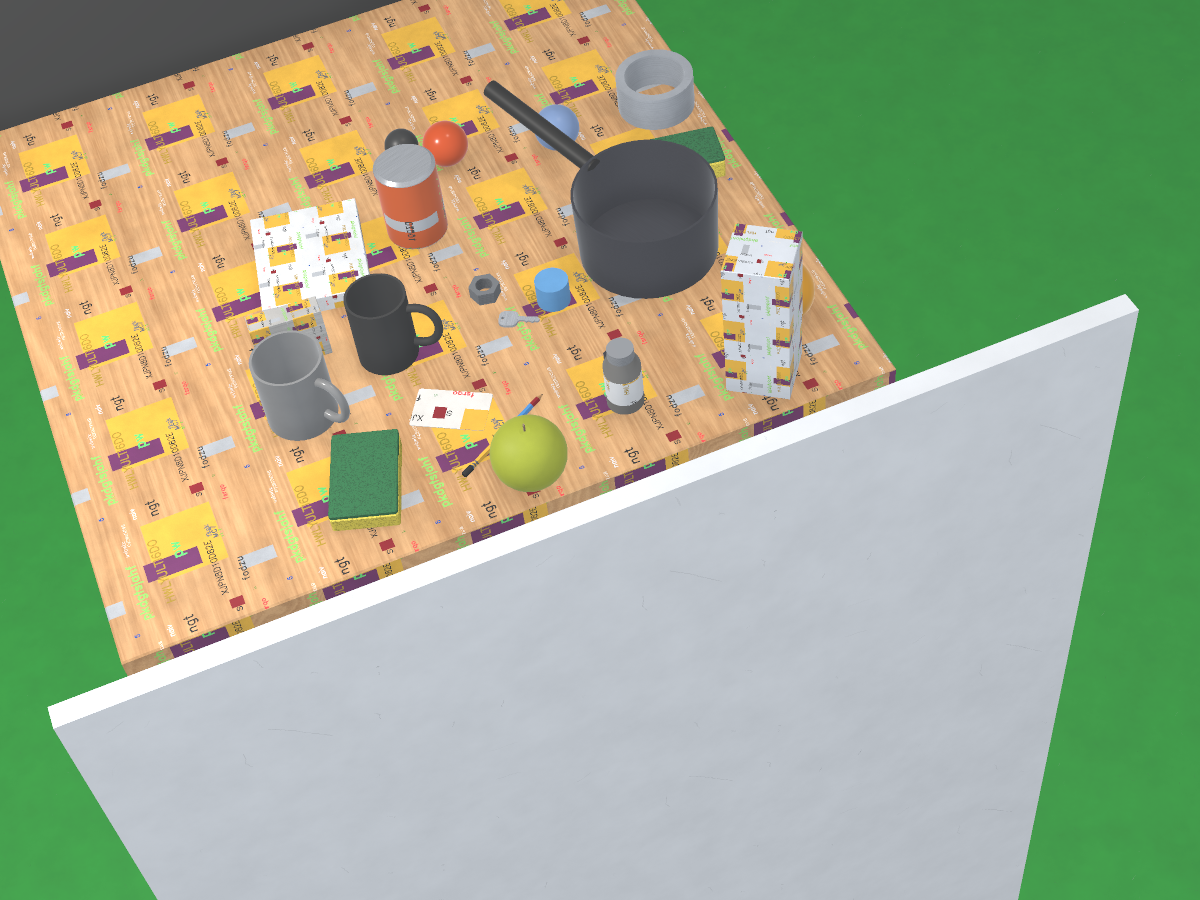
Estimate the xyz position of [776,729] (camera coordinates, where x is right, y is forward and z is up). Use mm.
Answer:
(170, 1818, -269)

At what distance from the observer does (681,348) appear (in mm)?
2144

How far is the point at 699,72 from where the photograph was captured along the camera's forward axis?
370.5 centimetres

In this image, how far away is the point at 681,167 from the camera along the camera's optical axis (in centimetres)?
223.8

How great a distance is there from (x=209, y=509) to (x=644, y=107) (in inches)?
29.41

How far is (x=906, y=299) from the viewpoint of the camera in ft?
10.784

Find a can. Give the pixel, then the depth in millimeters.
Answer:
[410,196], 2206 millimeters

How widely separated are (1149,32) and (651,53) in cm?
165.0

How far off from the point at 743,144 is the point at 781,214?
1336 mm

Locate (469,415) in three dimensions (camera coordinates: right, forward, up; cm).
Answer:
(-14.6, 210.7, 3.8)

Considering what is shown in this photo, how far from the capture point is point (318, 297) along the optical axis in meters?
2.209

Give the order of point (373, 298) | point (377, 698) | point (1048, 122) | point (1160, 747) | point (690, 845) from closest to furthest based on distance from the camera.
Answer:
point (377, 698)
point (690, 845)
point (373, 298)
point (1160, 747)
point (1048, 122)

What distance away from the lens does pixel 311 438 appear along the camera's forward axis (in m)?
2.106

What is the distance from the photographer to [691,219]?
2265 millimetres

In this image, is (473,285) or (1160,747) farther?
(1160,747)

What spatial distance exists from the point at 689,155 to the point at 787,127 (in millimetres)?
1420

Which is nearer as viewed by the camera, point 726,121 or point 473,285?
point 473,285

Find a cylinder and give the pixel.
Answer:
(552, 289)

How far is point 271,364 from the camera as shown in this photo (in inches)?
82.88
